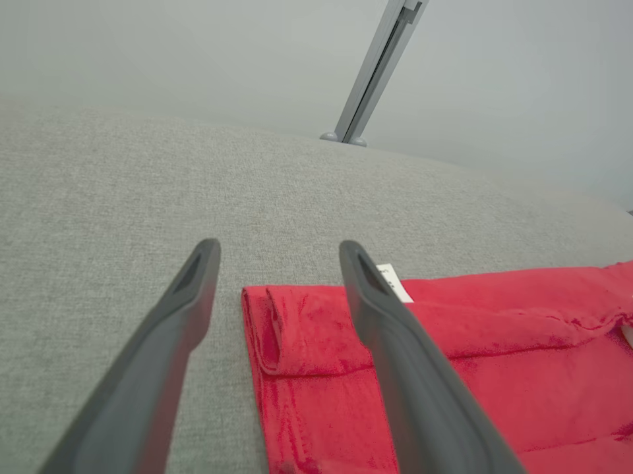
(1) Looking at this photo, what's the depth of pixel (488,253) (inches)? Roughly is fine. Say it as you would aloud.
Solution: eleven inches
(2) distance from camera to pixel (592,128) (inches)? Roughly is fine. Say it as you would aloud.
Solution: thirty-two inches
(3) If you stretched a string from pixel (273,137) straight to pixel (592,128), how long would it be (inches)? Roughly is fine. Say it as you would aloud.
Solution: thirty-five inches
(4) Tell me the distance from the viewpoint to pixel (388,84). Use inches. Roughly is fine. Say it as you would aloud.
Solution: twenty-five inches
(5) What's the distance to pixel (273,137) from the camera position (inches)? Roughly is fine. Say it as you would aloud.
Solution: thirteen inches
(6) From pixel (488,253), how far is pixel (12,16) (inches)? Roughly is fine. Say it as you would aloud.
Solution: twenty-eight inches
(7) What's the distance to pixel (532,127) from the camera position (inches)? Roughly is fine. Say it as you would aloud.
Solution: thirty-one inches
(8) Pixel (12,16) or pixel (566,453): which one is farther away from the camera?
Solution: pixel (12,16)
